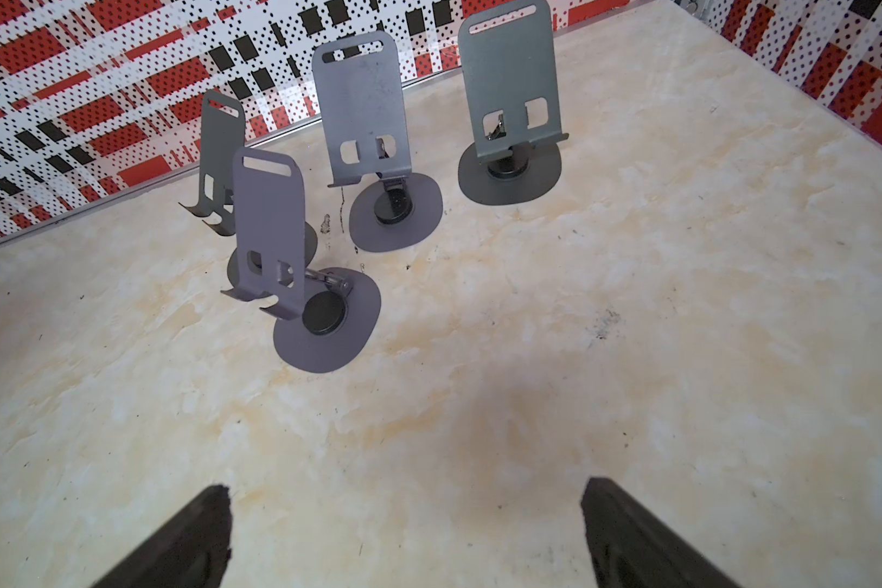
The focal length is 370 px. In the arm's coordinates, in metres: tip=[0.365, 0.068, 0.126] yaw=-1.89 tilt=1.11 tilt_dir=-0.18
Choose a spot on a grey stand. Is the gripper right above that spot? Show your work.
Grey stand: pixel (507, 91)
Where the gripper would land: (463, 546)
Offset right in the image ~ 0.063 m
Offset up in the image ~ 0.234 m
Image right, in the arm's axes = (cos(yaw), sin(yaw)) = (cos(-1.89), sin(-1.89)) = (-0.314, -0.949)
Image up, in the arm's axes = (-sin(yaw), cos(yaw)) = (0.949, -0.314)
Move = offset right * image right + offset up * image up = 0.063 * (-0.314, -0.949) + 0.234 * (0.949, -0.314) = (0.202, -0.133) m
Target = tip + move = (0.365, 0.068) + (0.202, -0.133) = (0.567, -0.065) m
Distance to move = sqrt(0.202**2 + (-0.133)**2) = 0.242 m
Lined up (within 0.02 m)? 0.242 >= 0.02, so no
